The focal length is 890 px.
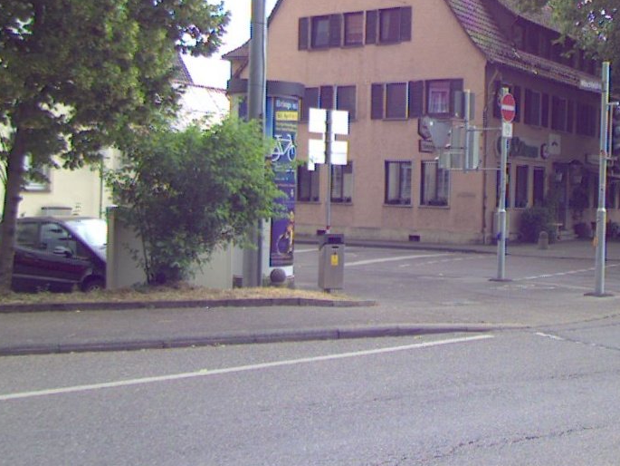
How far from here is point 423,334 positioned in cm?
1002

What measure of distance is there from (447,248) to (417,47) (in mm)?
9478

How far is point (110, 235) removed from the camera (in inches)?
543

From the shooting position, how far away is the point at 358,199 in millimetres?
35205

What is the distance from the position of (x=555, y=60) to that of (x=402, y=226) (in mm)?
11092

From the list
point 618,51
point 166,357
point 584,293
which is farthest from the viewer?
point 618,51

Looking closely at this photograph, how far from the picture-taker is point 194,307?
10664mm

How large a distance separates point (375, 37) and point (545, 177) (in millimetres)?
9197

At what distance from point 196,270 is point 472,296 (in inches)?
182

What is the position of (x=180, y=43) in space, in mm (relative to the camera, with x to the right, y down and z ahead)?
(-1661, -2356, 11717)

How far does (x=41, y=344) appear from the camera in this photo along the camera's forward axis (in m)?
8.74

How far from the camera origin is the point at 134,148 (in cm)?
1244

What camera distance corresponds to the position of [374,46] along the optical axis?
34.5 metres

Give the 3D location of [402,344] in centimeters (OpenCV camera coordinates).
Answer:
(98, 113, 934)

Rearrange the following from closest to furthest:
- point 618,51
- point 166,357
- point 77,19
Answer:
point 166,357, point 77,19, point 618,51

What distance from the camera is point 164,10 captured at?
1182 centimetres

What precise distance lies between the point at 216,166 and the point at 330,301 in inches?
91.0

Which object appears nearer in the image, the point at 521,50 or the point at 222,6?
the point at 222,6

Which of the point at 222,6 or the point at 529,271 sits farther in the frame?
the point at 529,271

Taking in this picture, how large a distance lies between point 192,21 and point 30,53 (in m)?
2.18

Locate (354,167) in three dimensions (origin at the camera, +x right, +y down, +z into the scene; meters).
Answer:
(1.83, -2.50, 35.36)

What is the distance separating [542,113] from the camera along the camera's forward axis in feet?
119

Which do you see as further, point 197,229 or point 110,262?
point 110,262
